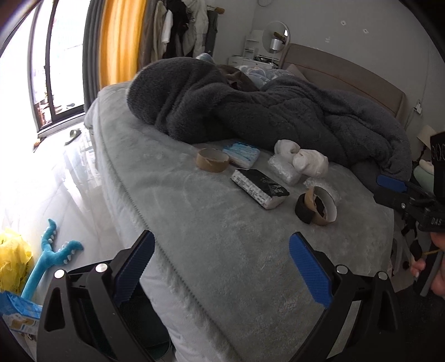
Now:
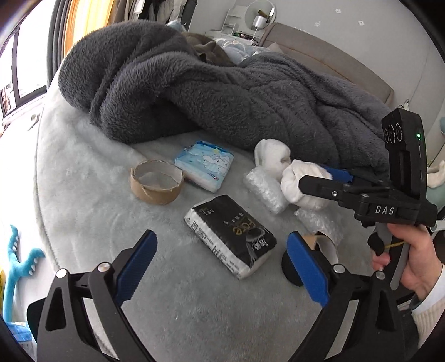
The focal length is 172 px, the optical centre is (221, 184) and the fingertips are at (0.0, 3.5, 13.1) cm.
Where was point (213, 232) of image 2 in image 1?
[249, 180]
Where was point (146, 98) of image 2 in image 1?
[202, 112]
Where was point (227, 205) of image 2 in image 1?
[257, 172]
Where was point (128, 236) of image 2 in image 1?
[196, 185]
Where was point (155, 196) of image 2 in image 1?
[213, 164]
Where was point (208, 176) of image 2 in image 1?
[244, 159]
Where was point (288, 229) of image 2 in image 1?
[298, 193]
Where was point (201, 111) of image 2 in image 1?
[238, 120]
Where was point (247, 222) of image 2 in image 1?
[270, 181]
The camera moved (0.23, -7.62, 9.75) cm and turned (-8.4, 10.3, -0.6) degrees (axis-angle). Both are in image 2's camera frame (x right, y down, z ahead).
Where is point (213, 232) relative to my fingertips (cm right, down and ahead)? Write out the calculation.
Match in image 1: (249, 180)
Lens distortion: small
Corrected for the turn = (249, 180) rotated by (8.4, -10.3, 0.6) degrees = (218, 155)
Shift in y = 155 - 232 = -77 px
Pixels from centre = 155 - 184 = -29 px
Depth = (focal length · move down - pixels from centre · move ahead) / shift = (172 · (-7.62) - (-29) · 9.75) / (-77) = (-1310.64 - (-282.75)) / (-77) = -1027.89 / (-77) = 13.3 cm
Right of the camera = (x - centre x) · depth / focal length = (213 - 221) · 13.3 / 172 = -0.6 cm
Down from the camera = (y - centre y) · depth / focal length = (232 - 184) · 13.3 / 172 = 3.7 cm
Offset = (right, down, depth) - fingertips = (-0.6, 3.7, 13.3) - (0.0, 3.5, 13.1) = (-0.6, 0.2, 0.2) cm
Between the fingers? yes
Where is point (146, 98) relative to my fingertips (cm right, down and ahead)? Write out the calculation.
Match in image 1: (202, 112)
Lens distortion: too large to triangulate
Estimated depth ≈ 16.1 cm
Right of the camera ≈ -8.4 cm
Down from the camera ≈ -9.6 cm
Offset = (right, down, depth) - fingertips = (-8.4, -9.6, 16.1) - (0.0, 3.5, 13.1) = (-8.4, -13.1, 3.0) cm
Between the fingers? no
